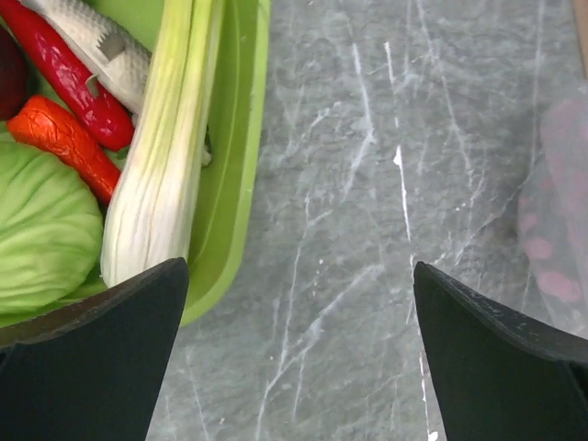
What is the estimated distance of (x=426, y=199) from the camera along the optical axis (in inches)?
16.27

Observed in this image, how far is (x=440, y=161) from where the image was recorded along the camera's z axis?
1.391 ft

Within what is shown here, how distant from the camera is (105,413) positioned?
0.308ft

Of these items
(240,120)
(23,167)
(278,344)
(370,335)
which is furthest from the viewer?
(370,335)

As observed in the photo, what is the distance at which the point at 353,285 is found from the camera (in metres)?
0.376

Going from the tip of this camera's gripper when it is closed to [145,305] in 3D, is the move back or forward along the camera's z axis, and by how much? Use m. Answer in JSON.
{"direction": "back", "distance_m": 0.035}

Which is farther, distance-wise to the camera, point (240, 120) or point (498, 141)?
point (498, 141)

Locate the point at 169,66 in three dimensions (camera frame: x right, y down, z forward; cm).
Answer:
(-7.8, -9.6, 25.2)

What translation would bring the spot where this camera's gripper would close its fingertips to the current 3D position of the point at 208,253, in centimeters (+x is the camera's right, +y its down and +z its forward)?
(-6.5, 0.6, 14.5)

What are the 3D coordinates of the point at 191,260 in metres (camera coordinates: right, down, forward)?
(-0.078, 0.031, 0.309)

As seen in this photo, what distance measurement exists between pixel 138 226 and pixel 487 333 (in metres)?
0.219

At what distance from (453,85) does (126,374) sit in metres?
0.446

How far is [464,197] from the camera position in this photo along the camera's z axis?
1.416 feet

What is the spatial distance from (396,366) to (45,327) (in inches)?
14.09

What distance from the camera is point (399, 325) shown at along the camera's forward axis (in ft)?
1.279

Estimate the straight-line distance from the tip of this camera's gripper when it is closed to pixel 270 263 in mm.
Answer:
203

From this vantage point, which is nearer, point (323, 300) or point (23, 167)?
point (23, 167)

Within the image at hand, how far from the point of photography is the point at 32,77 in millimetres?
282

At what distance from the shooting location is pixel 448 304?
0.349 feet

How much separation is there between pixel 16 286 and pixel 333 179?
256 millimetres

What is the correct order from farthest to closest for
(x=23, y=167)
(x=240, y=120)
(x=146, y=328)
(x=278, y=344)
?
(x=278, y=344) → (x=240, y=120) → (x=23, y=167) → (x=146, y=328)

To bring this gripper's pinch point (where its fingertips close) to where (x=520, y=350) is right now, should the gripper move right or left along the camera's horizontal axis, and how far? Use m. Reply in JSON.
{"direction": "right", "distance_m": 0.039}

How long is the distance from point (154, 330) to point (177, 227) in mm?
146

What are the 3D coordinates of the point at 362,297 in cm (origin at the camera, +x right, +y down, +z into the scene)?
(6.6, 7.4, 37.8)

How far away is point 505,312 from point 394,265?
307 millimetres

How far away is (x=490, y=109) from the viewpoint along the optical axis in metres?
0.456

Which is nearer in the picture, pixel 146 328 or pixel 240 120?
pixel 146 328
